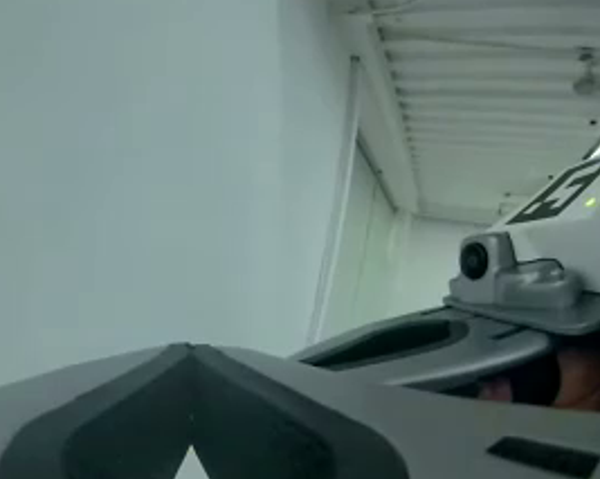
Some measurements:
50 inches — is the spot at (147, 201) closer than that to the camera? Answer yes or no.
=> Yes.
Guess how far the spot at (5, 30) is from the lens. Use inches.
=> 11.9 inches or so.
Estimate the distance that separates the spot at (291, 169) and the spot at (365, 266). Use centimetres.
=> Straight line: 254.0 centimetres.
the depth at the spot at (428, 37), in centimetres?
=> It's 196.7 centimetres away.
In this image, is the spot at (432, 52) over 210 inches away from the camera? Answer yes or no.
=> No.
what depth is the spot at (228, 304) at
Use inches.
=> It's 40.0 inches away.
